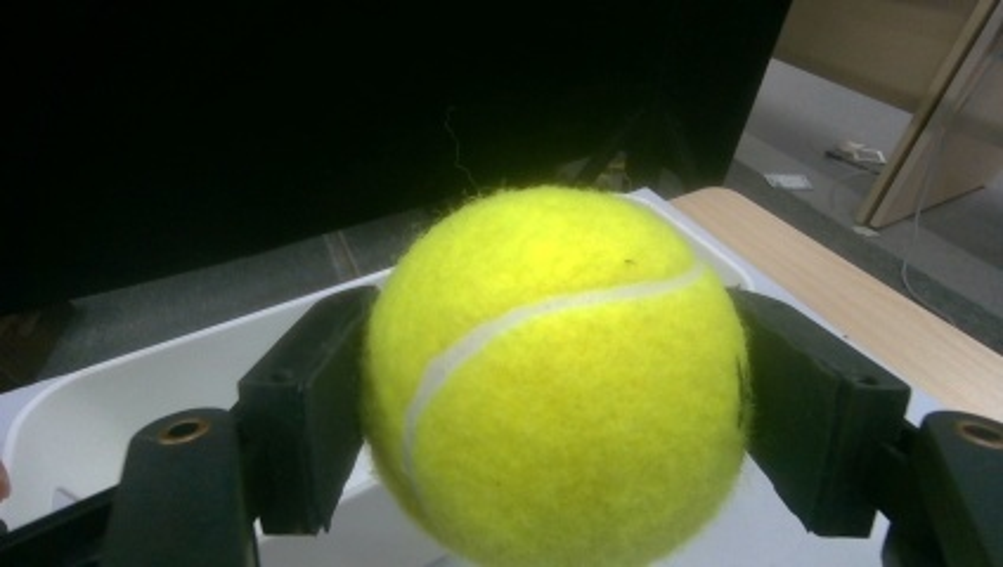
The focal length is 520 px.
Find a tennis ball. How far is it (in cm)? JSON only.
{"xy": [554, 386], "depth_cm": 6.9}
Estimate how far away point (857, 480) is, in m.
0.069
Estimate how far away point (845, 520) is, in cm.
7.1
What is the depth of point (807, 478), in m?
0.073
